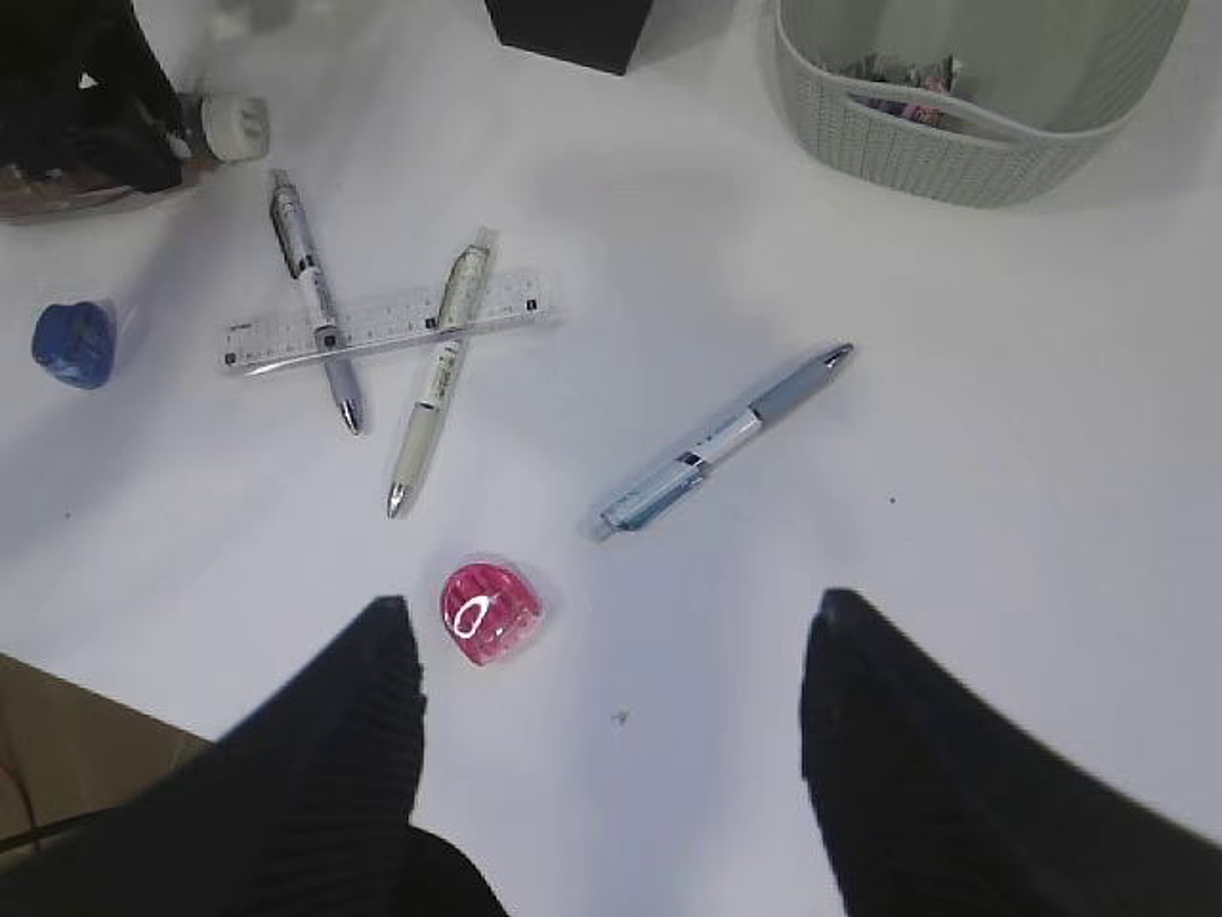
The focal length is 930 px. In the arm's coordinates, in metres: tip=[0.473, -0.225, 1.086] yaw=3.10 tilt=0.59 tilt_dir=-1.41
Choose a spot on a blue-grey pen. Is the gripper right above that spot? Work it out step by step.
Blue-grey pen: pixel (684, 472)
Spot straight below the gripper: (686, 580)
Offset right in the image ≈ 0.001 m
Offset up in the image ≈ 0.048 m
Image right, in the arm's axes = (cos(yaw), sin(yaw)) = (cos(3.10), sin(3.10)) = (-0.999, 0.042)
Image up, in the arm's axes = (-sin(yaw), cos(yaw)) = (-0.042, -0.999)
Move = offset right × image right + offset up × image up = 0.001 × (-0.999, 0.042) + 0.048 × (-0.042, -0.999) = (-0.003, -0.048) m
New position = tip + move = (0.473, -0.225) + (-0.003, -0.048) = (0.470, -0.273) m
Distance to move = √((-0.003)² + (-0.048)²) = 0.048 m
Lined up (within 0.02 m)? 0.048 ≥ 0.02, so no
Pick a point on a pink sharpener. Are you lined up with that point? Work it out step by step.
Pink sharpener: pixel (489, 606)
Spot straight below the gripper: (686, 580)
Offset right in the image ≈ -0.085 m
Offset up in the image ≈ -0.010 m
Image right, in the arm's axes = (cos(yaw), sin(yaw)) = (cos(3.10), sin(3.10)) = (-0.999, 0.042)
Image up, in the arm's axes = (-sin(yaw), cos(yaw)) = (-0.042, -0.999)
Move = offset right × image right + offset up × image up = -0.085 × (-0.999, 0.042) + (-0.010) × (-0.042, -0.999) = (0.085, 0.006) m
New position = tip + move = (0.473, -0.225) + (0.085, 0.006) = (0.558, -0.219) m
Distance to move = √(0.085² + 0.006²) = 0.085 m
Lined up (within 0.02 m)? 0.085 ≥ 0.02, so no
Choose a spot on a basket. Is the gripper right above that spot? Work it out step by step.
Basket: pixel (1058, 71)
Spot straight below the gripper: (686, 580)
Offset right in the image ≈ 0.182 m
Offset up in the image ≈ 0.239 m
Image right, in the arm's axes = (cos(yaw), sin(yaw)) = (cos(3.10), sin(3.10)) = (-0.999, 0.042)
Image up, in the arm's axes = (-sin(yaw), cos(yaw)) = (-0.042, -0.999)
Move = offset right × image right + offset up × image up = 0.182 × (-0.999, 0.042) + 0.239 × (-0.042, -0.999) = (-0.192, -0.231) m
New position = tip + move = (0.473, -0.225) + (-0.192, -0.231) = (0.281, -0.456) m
Distance to move = √((-0.192)² + (-0.231)²) = 0.300 m
Lined up (within 0.02 m)? 0.300 ≥ 0.02, so no
